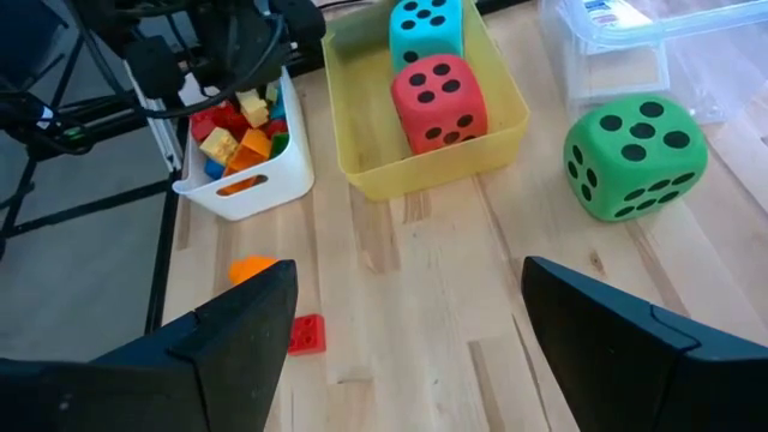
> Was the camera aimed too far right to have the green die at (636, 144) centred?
No.
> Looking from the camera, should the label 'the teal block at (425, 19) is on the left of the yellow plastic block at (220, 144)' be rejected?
Yes.
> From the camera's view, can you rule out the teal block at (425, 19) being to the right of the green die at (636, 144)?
Yes.
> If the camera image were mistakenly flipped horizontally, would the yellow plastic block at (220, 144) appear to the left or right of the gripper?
Right.
